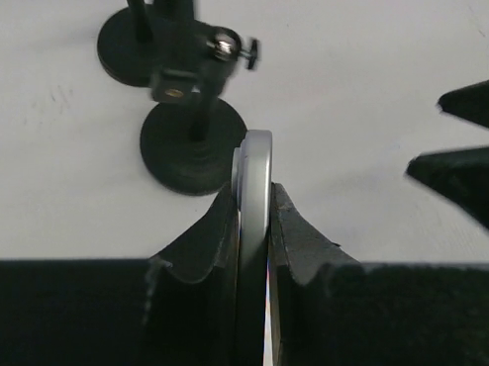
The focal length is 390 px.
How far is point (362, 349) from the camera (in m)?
0.03
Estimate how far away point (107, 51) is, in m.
0.43
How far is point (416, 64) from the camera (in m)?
0.49
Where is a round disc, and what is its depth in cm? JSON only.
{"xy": [124, 56], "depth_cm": 43.3}
